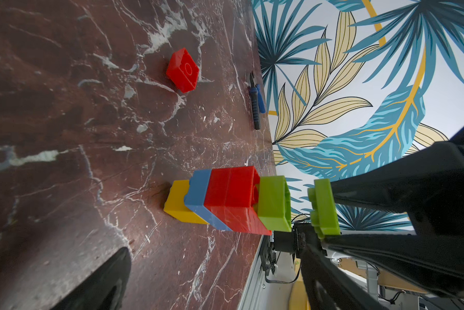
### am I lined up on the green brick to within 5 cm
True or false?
False.

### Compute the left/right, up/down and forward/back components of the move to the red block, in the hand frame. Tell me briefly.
Estimate: 0.7 cm right, 0.1 cm up and 3.9 cm forward.

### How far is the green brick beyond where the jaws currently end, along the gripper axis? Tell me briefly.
Close to 2.3 cm.

